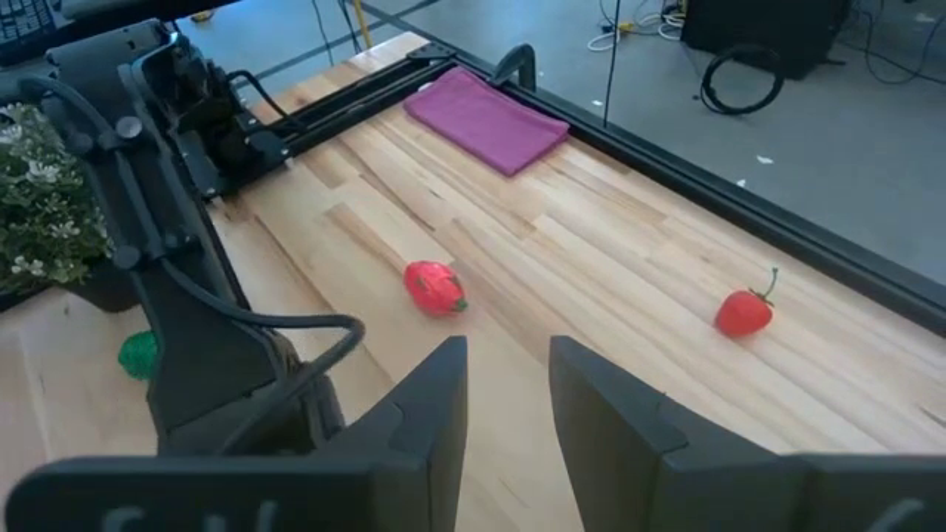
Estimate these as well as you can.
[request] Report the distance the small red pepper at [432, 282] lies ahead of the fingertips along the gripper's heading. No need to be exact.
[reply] about 33 centimetres
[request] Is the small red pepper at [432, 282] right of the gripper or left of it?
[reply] left
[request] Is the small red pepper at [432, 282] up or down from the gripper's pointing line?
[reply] down
